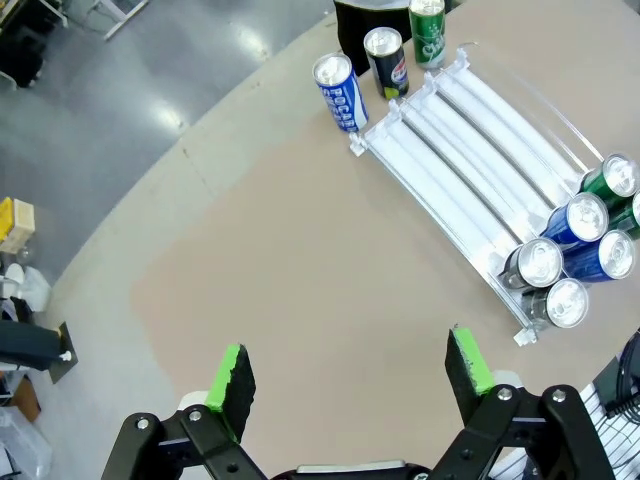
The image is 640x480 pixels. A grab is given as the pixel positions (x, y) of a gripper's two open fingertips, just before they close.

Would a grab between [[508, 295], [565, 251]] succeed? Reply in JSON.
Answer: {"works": true}

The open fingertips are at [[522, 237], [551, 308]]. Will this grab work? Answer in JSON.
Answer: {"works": false, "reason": "finger_hits_object"}

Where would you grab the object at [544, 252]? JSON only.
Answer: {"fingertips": [[505, 296], [569, 262]]}

